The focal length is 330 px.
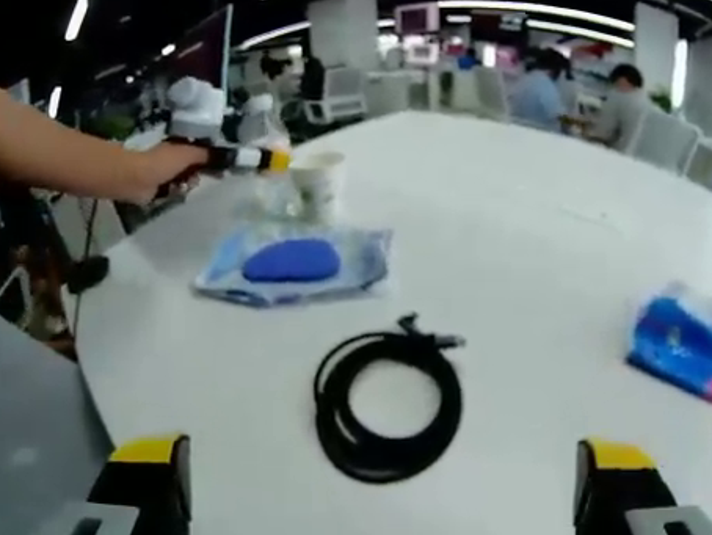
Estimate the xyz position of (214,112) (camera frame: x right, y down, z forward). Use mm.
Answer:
(-172, -189, 343)

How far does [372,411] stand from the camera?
21.4 centimetres

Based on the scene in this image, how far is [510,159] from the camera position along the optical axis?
61.3cm

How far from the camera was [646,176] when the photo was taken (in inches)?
22.14

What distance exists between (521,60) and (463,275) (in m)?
3.326

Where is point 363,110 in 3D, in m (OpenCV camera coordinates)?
(0.054, -1.646, 3.208)

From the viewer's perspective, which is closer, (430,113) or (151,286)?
(151,286)

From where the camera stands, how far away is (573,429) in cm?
17.4

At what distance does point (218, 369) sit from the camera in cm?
25.7

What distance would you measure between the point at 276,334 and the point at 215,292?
103mm

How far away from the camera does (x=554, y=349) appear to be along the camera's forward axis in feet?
0.766

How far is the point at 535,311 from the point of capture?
10.65 inches

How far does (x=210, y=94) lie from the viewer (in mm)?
337

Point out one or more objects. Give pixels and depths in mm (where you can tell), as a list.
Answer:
- blue packet (297, 262): 351 mm
- cup (316, 184): 406 mm
- black cable (388, 403)
- small blue wrapper (687, 345)

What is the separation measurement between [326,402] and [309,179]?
0.278 meters

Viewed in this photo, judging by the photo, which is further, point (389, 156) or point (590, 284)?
point (389, 156)

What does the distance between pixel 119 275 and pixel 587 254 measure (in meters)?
0.644

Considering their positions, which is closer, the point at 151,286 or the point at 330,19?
the point at 151,286
